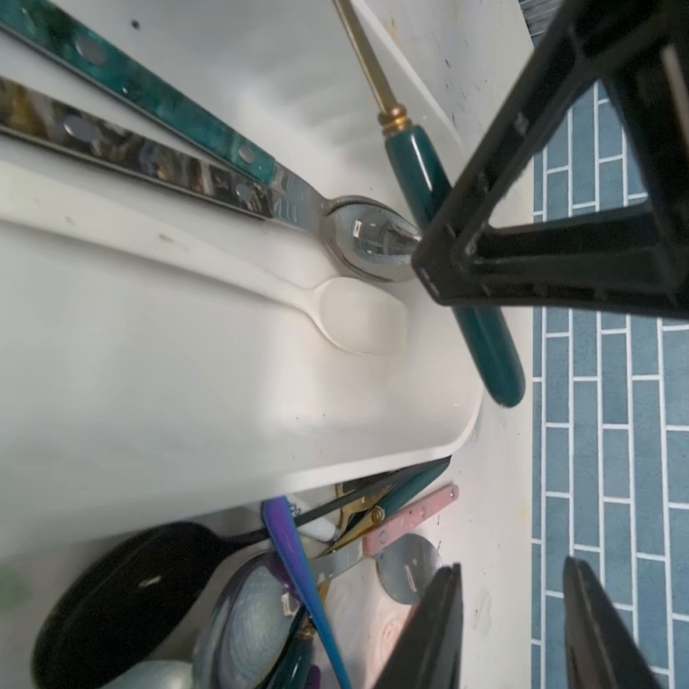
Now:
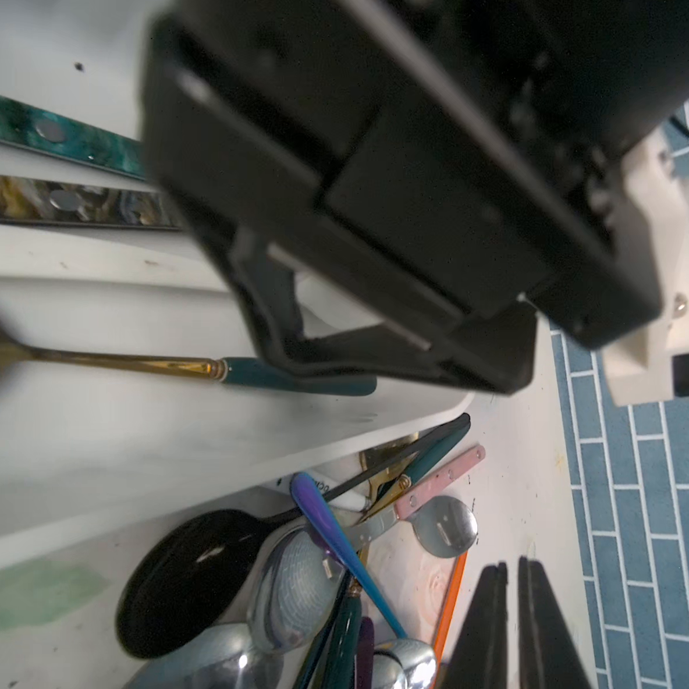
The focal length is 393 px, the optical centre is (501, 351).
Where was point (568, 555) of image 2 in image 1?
[519, 615]
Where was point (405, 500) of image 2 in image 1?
[375, 535]
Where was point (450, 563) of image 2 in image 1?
[407, 610]
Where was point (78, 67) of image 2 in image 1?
[135, 24]
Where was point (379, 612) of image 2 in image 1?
[328, 659]
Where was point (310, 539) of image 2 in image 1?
[271, 568]
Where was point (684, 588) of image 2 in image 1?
hidden
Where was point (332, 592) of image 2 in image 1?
[284, 633]
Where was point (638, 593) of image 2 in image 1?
hidden
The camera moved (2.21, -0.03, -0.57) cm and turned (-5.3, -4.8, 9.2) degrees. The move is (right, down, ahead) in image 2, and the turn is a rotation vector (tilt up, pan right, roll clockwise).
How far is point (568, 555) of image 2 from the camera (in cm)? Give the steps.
Same point in image 1: (519, 615)
Lens distortion: small, but non-square pixels can throw off triangulation
Estimated depth ≈ 54.4 cm
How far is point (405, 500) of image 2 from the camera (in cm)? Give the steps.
Same point in image 1: (375, 535)
Lens distortion: small, but non-square pixels can throw off triangulation
Estimated depth ≈ 24.9 cm
